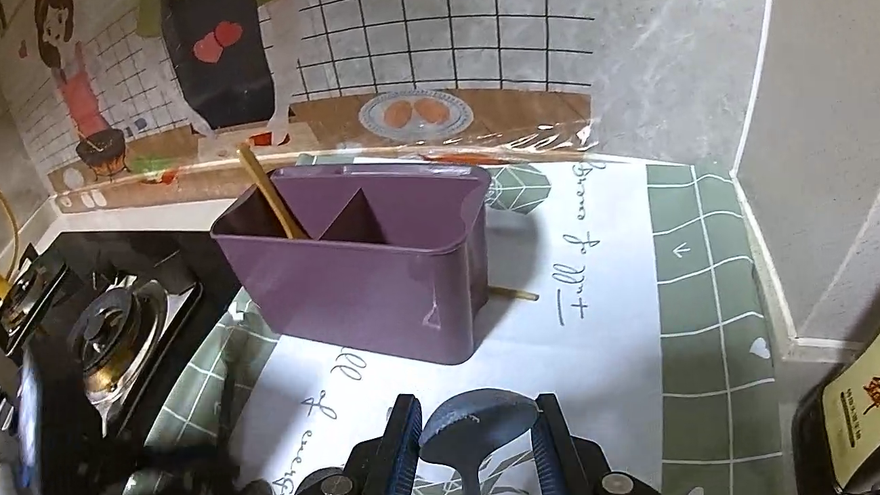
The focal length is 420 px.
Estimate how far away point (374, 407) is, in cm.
27.3
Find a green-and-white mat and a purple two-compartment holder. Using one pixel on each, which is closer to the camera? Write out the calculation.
Green-and-white mat: pixel (709, 312), depth ≈ 26.8 cm
Purple two-compartment holder: pixel (370, 271), depth ≈ 23.5 cm
Compare the depths: 23.5 < 26.8
Closer to the camera: purple two-compartment holder
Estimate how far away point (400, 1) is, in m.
0.287
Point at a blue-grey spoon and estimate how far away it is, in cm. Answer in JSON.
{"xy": [472, 427], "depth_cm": 10.7}
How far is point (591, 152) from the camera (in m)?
0.353
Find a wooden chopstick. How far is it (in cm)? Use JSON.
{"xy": [272, 204], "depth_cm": 29.8}
